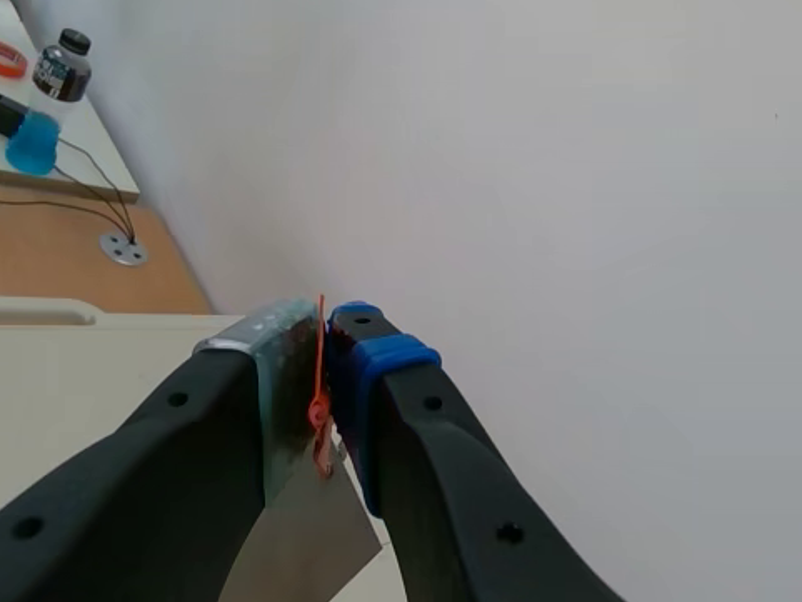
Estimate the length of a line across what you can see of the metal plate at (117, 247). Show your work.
Real size ≈ 7.1 cm
Edge pixels: (100, 239), (145, 259)
Size in the image = √((145 − 100)² + (259 − 239)²) = 49 px
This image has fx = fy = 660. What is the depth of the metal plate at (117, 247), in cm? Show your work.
Distance = focal length × real size / size in the image = 660 × 7.1 / 49 = 95.6 cm
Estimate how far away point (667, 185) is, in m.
0.591
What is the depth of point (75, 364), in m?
0.497
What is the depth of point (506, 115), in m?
0.692
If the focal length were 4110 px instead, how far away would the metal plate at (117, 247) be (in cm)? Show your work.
Distance = focal length × real size / size in the image = 4110 × 7.1 / 49 = 595.5 cm
